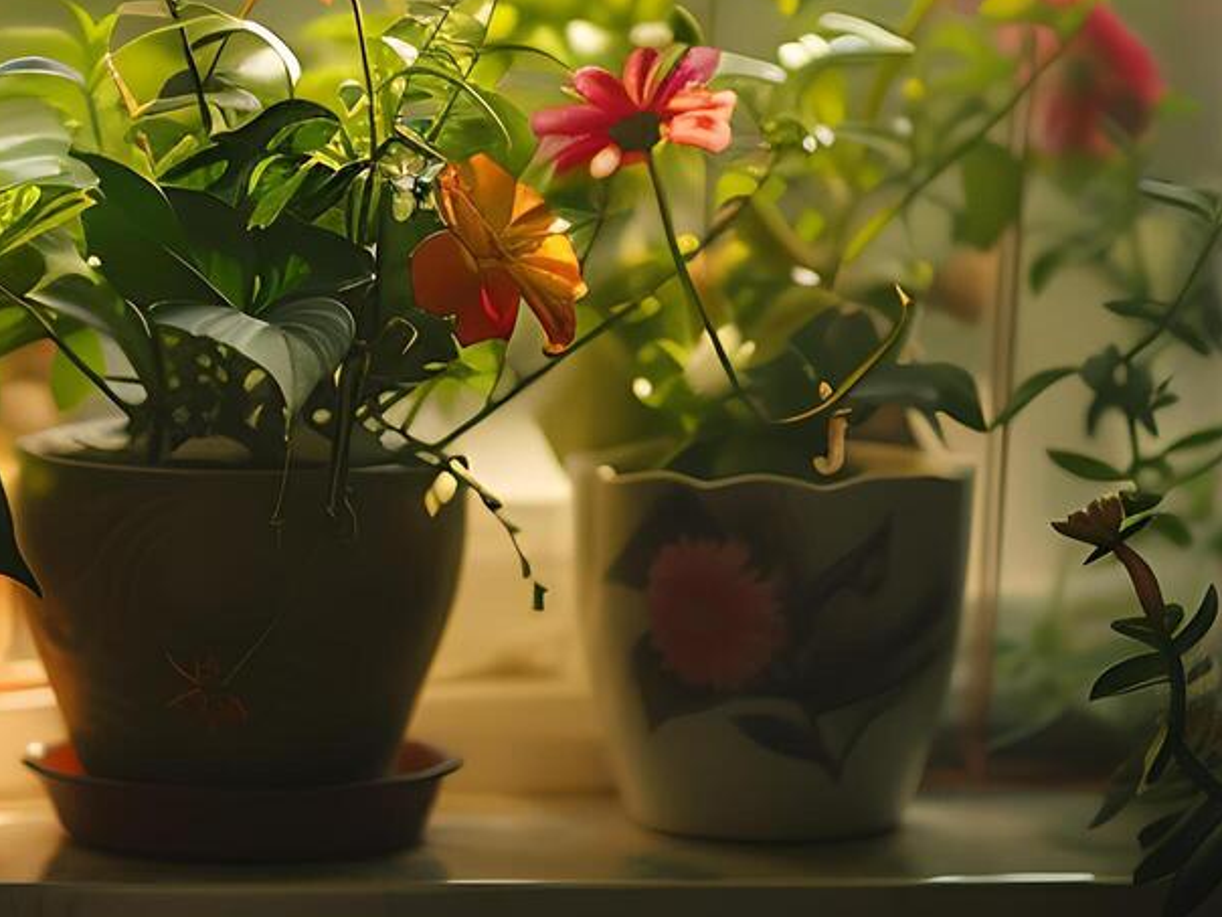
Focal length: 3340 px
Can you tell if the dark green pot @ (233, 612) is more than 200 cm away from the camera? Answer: No
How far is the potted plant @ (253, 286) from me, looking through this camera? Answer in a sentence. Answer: Measured from the camera, the potted plant @ (253, 286) is 93.7 cm away.
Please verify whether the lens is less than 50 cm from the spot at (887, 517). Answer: No
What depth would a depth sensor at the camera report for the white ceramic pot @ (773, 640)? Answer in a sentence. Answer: The white ceramic pot @ (773, 640) is at a depth of 99.9 cm.
